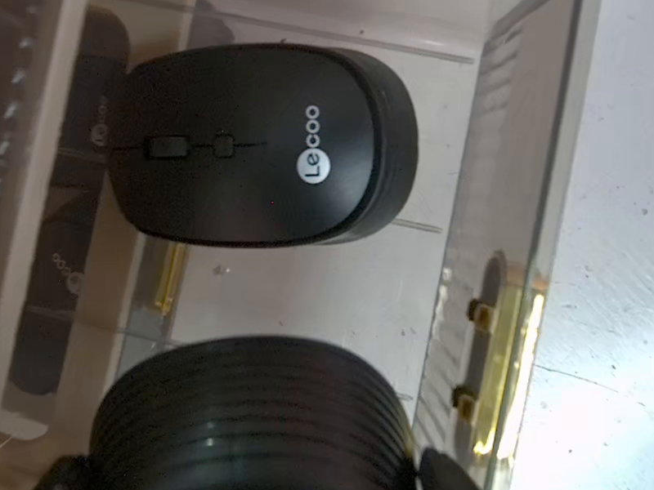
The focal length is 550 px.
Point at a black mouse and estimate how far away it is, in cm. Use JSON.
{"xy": [261, 139], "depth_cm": 16.2}
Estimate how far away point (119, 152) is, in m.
0.177
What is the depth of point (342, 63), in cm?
16.0
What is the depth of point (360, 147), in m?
0.157
